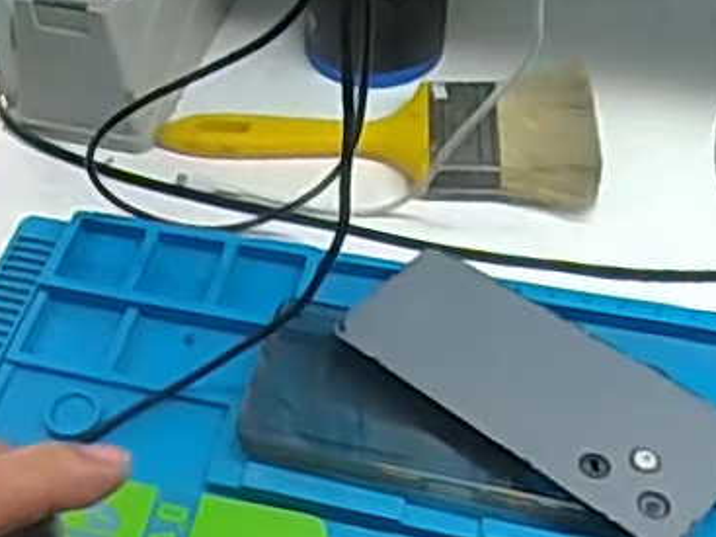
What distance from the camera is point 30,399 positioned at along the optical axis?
1.580 ft

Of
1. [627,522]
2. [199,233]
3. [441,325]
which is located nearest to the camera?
[627,522]

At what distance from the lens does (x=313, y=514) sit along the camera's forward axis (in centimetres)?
44.8

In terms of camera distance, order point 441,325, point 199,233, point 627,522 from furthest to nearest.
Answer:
1. point 199,233
2. point 441,325
3. point 627,522

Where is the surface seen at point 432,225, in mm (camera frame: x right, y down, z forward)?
(35, -21, 558)

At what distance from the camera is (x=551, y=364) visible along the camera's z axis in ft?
1.568

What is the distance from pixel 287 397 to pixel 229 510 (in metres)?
0.053

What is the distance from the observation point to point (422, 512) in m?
0.447

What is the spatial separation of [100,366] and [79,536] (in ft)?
0.291

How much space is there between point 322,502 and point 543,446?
88 mm

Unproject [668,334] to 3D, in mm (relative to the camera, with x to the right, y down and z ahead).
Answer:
(134, 29, 514)

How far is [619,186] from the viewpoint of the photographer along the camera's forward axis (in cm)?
57.5

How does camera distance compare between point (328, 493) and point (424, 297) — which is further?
point (424, 297)

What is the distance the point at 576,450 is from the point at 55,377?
223 mm

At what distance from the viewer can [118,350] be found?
1.653 feet

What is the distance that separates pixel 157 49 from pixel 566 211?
0.224 meters

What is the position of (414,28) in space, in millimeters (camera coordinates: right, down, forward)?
(31, -133, 637)

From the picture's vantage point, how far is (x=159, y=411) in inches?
18.65

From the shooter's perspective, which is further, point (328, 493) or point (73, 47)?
point (73, 47)

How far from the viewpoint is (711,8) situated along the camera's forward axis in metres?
0.675

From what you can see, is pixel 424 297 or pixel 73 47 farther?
pixel 73 47

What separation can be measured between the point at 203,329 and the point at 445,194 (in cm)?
14.0

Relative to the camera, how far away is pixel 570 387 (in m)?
0.470
